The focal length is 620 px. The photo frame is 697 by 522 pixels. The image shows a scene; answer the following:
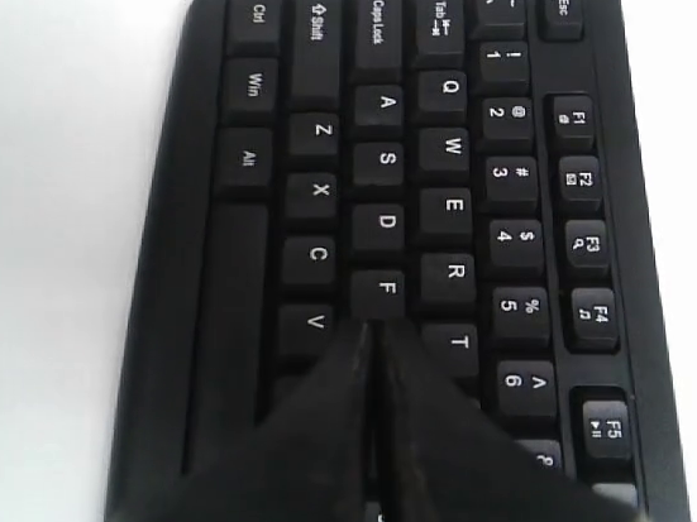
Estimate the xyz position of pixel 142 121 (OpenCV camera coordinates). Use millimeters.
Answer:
(-67, -45, 203)

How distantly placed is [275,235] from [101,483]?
0.081 m

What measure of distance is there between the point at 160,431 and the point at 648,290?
13.3 centimetres

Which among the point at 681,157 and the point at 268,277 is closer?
the point at 268,277

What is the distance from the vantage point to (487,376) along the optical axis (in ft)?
0.530

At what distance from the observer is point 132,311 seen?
179 mm

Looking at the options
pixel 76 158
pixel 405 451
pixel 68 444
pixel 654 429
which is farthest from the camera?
pixel 76 158

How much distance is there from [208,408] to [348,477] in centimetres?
10.6

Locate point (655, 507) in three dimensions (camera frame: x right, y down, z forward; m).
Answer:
(0.074, 0.059, 0.153)

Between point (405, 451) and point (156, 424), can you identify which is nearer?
point (405, 451)

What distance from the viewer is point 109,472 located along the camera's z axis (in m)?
0.171

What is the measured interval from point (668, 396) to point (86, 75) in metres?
0.199

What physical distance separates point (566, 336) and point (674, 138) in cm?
8.4

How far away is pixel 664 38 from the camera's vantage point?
207 mm

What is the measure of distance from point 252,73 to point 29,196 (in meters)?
0.080

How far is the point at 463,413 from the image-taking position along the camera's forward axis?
82 millimetres

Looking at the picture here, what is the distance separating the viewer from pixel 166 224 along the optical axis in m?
0.180

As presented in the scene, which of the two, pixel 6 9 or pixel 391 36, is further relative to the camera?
pixel 6 9

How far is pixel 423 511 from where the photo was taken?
2.24 inches

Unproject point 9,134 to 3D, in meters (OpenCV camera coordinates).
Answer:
(-0.109, -0.041, 0.203)

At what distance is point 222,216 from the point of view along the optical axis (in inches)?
6.97

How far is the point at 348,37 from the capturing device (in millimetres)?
188

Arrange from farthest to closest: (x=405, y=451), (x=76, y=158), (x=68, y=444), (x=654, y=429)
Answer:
(x=76, y=158)
(x=68, y=444)
(x=654, y=429)
(x=405, y=451)
